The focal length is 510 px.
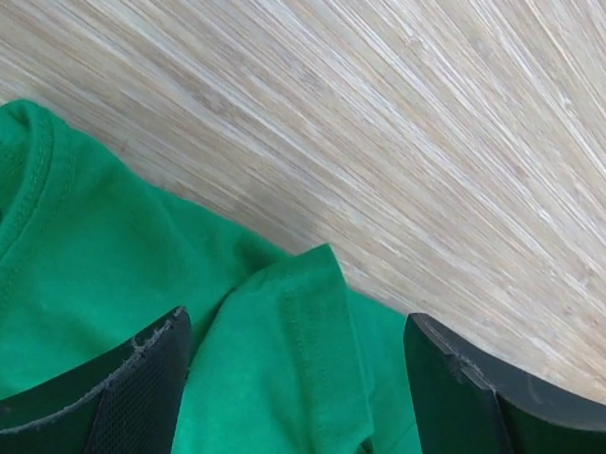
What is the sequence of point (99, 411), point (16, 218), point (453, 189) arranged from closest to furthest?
point (99, 411) < point (16, 218) < point (453, 189)

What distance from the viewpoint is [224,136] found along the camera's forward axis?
0.178 metres

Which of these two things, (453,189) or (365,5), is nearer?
(365,5)

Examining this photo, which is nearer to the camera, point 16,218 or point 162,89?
point 16,218

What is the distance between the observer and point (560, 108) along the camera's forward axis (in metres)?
0.261

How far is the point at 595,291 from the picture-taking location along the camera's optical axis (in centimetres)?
31.8

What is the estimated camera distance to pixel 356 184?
0.210 meters

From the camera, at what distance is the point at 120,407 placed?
0.090m

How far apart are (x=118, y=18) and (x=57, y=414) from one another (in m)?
0.124

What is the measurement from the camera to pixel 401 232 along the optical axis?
227 millimetres

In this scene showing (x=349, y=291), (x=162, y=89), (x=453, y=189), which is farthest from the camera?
(x=453, y=189)

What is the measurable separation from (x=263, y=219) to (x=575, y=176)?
0.191 m

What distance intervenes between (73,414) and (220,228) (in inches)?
4.29

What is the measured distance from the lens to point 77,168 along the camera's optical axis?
0.454 feet

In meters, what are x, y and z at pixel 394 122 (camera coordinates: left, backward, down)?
(-0.038, -0.212, -0.043)

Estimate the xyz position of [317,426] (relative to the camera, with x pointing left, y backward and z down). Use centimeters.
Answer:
(-0.6, -20.8, 8.5)

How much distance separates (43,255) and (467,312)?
20.3 centimetres

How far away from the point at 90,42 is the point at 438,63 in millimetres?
137

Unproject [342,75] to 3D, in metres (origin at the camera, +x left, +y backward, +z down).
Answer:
(-0.015, -0.196, -0.058)

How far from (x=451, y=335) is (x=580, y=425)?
0.187 ft

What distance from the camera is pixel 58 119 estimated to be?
13.4 cm

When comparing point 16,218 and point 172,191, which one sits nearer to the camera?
point 16,218

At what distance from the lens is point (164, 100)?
0.546 feet
